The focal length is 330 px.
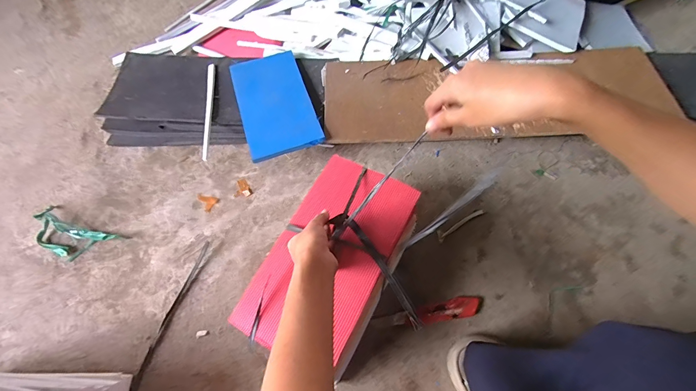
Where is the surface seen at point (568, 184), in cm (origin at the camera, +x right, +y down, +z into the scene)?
(43.2, -2.1, 64.5)

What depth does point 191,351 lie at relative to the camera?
21.82 inches

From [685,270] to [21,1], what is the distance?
1821 millimetres

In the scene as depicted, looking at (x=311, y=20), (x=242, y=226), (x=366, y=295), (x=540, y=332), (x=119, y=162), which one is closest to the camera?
(x=366, y=295)

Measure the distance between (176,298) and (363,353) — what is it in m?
0.350

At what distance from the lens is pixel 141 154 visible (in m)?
0.748

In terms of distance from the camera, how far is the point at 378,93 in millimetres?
701

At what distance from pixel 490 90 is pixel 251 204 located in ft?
1.741

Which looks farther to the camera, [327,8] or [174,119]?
[327,8]

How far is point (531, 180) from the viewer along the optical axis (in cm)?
67.3

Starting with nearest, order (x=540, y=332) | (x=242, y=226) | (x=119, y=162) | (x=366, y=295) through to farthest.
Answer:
(x=366, y=295) < (x=540, y=332) < (x=242, y=226) < (x=119, y=162)

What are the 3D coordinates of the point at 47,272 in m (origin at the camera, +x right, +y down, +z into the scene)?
(-0.578, 0.149, 0.631)

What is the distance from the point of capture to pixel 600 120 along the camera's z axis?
22.9 centimetres

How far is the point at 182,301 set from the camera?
23.55 inches

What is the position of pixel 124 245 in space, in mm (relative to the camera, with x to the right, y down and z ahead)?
(-446, 99, 656)

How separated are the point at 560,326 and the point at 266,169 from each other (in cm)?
63.3

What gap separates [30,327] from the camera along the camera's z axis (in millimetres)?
588

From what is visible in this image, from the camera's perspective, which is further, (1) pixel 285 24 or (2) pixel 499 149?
(1) pixel 285 24

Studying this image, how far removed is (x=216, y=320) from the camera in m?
0.580

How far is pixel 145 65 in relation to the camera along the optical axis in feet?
2.553

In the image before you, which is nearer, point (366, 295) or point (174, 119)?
point (366, 295)

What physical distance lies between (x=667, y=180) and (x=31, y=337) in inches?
35.64

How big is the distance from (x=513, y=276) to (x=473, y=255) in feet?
0.252
